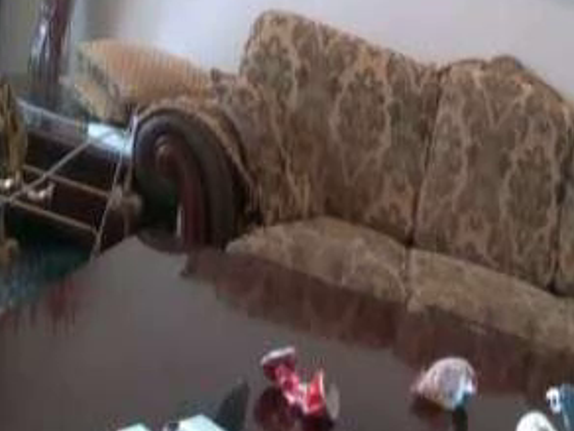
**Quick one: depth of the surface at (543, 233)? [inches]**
90.5 in

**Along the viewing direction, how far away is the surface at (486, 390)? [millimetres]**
1106 mm

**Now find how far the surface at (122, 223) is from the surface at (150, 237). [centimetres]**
59.1 cm

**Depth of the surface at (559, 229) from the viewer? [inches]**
90.3 in

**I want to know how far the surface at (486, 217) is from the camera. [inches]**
91.3 in

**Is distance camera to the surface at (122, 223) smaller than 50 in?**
no

